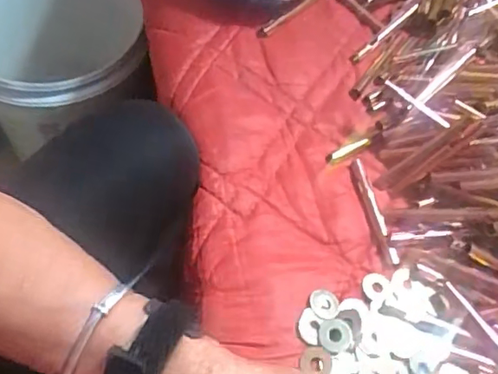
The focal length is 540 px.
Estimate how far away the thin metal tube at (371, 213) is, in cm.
41.7
